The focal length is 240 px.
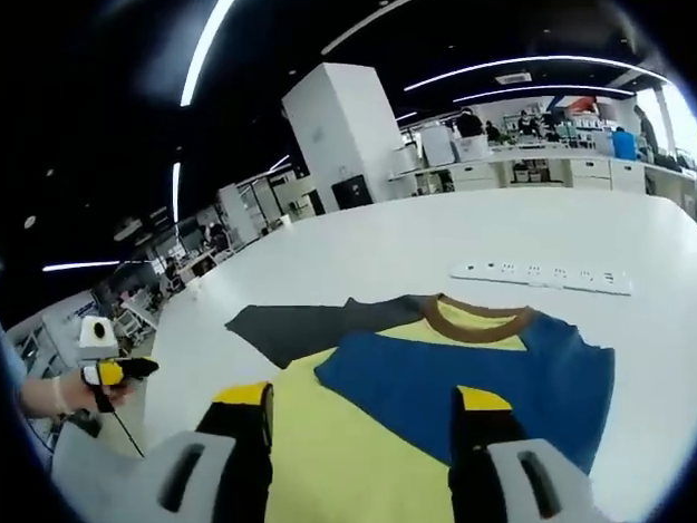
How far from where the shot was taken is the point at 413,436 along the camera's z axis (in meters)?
0.14

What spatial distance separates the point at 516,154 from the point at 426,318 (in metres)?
2.44

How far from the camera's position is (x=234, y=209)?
5173mm

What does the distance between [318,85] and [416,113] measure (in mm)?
3467

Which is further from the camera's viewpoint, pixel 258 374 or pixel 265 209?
pixel 265 209

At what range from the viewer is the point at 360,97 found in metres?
2.43

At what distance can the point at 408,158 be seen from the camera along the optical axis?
2.24m

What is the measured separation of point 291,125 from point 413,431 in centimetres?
361.1

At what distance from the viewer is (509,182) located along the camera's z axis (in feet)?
7.58

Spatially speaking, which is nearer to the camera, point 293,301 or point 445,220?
point 293,301

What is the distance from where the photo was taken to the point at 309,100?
2516 mm

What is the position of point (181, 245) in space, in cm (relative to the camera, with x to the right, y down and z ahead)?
(-422.1, -46.6, 484.7)

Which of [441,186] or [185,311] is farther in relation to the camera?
[441,186]

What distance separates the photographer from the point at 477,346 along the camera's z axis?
0.20 meters

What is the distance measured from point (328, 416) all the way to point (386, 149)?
299.0 cm

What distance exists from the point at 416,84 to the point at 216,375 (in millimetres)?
5319

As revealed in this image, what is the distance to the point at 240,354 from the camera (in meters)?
0.35

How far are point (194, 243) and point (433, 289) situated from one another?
6187 mm

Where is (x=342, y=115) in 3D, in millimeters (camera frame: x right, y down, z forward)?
(-80, -1689, 2339)

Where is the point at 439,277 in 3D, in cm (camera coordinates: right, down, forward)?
(14.3, 2.3, 35.0)

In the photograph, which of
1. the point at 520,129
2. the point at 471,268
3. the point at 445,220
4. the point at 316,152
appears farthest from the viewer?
the point at 520,129

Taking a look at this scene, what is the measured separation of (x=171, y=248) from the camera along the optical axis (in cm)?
474.7

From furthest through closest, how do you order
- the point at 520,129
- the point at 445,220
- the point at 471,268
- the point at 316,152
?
the point at 520,129 → the point at 316,152 → the point at 445,220 → the point at 471,268
